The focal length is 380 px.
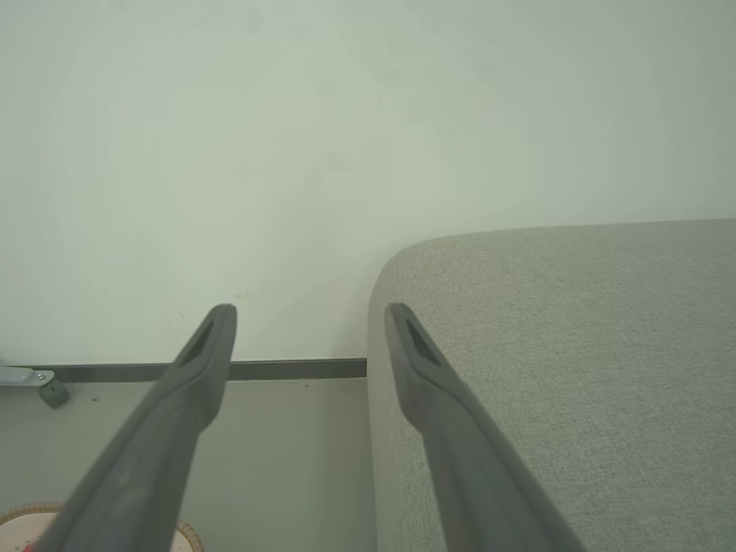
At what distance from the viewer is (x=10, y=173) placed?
1.765ft

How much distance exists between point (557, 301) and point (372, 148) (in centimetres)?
32.3

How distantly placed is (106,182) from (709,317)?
0.75 metres

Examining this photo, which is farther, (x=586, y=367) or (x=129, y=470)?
(x=586, y=367)

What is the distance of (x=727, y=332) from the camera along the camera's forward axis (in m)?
0.31

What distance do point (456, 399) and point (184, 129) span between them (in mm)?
577

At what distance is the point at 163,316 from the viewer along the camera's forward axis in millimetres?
679

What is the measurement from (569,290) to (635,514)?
8.54 inches

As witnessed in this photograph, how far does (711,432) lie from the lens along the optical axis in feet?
0.79

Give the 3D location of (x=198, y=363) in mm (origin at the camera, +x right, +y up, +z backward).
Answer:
(-39, -20, -82)

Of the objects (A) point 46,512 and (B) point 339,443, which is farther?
(B) point 339,443

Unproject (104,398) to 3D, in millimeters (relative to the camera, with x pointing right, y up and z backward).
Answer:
(-554, -256, -710)

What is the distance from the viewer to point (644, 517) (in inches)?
8.08

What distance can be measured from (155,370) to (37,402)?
10.42 inches

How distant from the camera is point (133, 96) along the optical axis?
500mm

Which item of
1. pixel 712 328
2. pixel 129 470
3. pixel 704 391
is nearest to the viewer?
pixel 129 470

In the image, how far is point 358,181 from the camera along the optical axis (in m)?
0.57

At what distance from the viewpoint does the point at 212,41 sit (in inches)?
18.73

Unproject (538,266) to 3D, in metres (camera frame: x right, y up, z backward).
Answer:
(0.186, 0.010, -0.433)

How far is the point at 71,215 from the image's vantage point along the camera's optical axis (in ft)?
1.89

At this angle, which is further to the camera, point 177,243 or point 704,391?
point 177,243

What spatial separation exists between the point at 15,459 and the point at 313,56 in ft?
2.78

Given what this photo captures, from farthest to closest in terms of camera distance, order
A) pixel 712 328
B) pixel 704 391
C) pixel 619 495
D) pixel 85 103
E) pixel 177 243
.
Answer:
1. pixel 177 243
2. pixel 85 103
3. pixel 712 328
4. pixel 704 391
5. pixel 619 495
